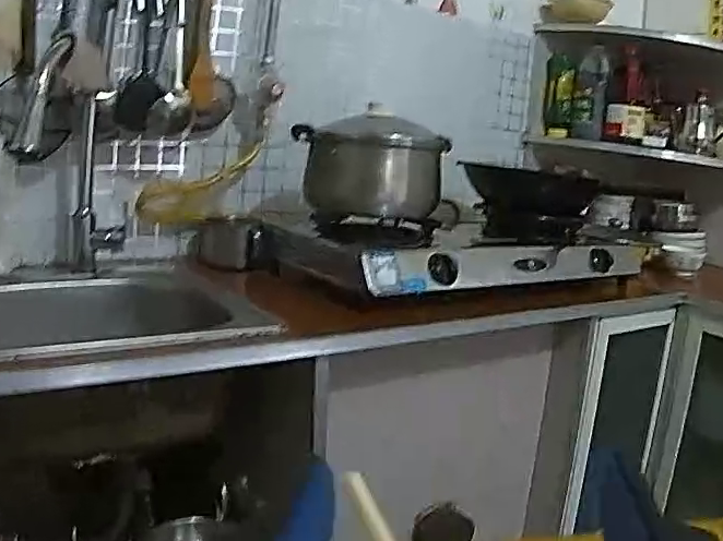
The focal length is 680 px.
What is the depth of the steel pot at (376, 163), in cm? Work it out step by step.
Real span ~ 22.8 cm
Opposite edges: (307, 159), (440, 164)
Span in pixels = sqrt((440 - 307)**2 + (164 - 159)**2) = 133 px
Depth = focal length * real span / span in pixels = 680 * 22.8 / 133 = 116.6 cm
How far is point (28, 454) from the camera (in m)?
0.70
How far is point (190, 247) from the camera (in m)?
1.27
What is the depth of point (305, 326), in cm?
89.3
